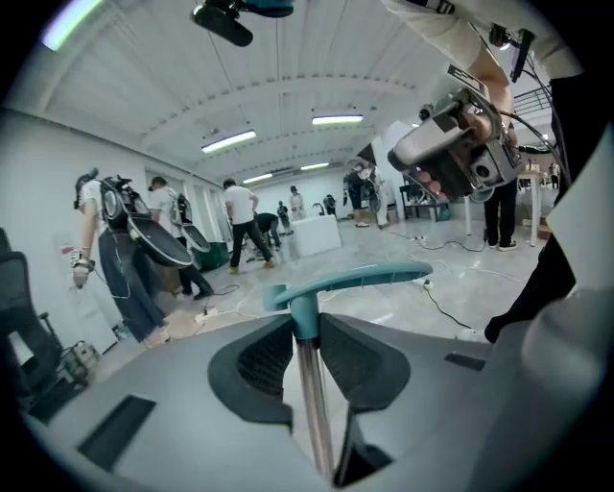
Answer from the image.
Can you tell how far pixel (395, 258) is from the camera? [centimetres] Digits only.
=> 159.2
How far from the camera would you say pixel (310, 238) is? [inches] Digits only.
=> 102.3
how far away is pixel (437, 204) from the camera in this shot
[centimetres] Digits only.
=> 251.6
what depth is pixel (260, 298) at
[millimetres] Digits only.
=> 1522
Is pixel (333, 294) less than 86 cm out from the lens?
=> No.
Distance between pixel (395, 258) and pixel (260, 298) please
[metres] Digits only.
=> 1.654
